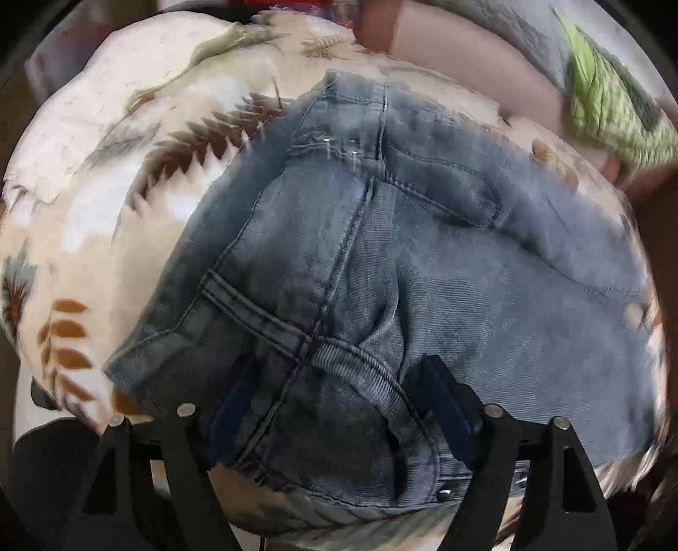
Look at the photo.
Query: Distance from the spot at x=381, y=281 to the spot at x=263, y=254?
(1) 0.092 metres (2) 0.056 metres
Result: 2
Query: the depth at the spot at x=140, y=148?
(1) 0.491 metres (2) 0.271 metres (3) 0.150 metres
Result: 3
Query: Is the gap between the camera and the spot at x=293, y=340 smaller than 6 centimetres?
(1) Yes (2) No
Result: 2
